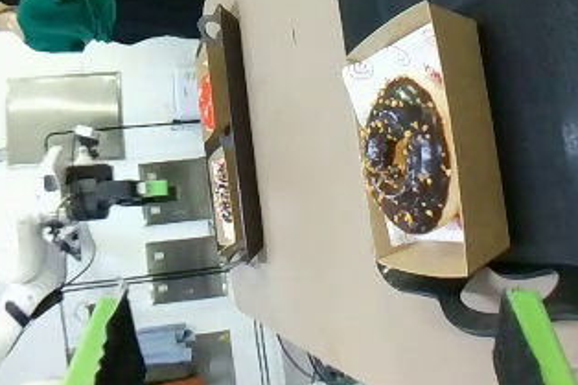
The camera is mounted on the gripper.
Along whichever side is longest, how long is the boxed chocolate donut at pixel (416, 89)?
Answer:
14.6 centimeters
